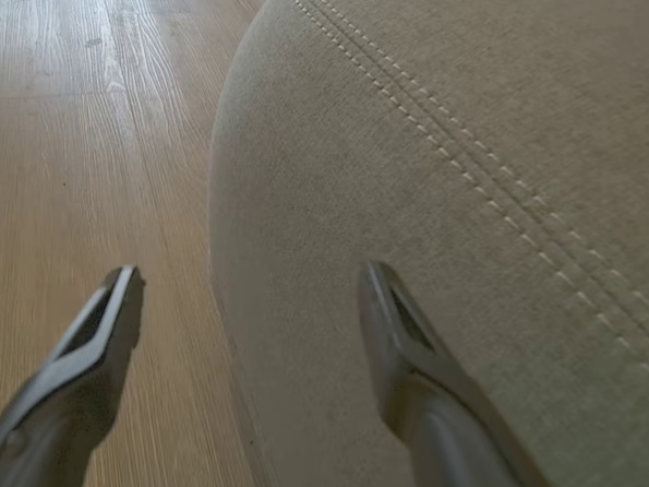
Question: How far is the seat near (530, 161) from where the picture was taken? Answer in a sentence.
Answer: Its depth is about 13.1 centimetres.

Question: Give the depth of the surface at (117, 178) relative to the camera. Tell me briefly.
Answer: Estimated at 59.8 centimetres.

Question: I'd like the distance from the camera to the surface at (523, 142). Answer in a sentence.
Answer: The depth is 13.5 centimetres.

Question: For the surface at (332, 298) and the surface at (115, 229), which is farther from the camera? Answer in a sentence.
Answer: The surface at (115, 229) sits farther back.

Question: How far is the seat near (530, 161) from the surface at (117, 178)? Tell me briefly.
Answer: Close to 55.1 centimetres.

